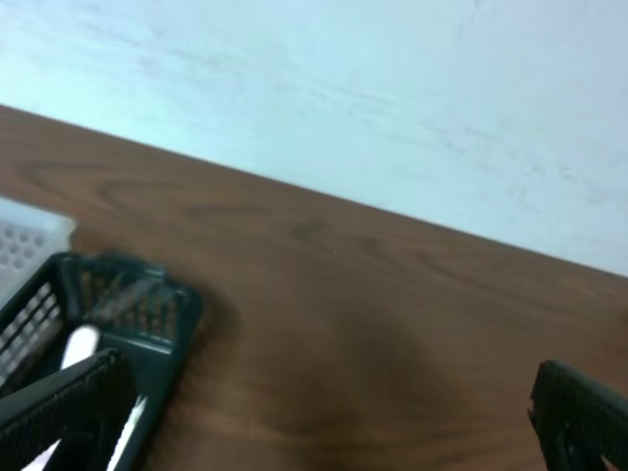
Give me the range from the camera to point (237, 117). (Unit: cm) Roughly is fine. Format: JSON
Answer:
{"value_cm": 55}
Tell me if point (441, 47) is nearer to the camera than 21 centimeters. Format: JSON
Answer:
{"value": false}
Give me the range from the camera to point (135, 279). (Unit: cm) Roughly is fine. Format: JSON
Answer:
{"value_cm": 35}
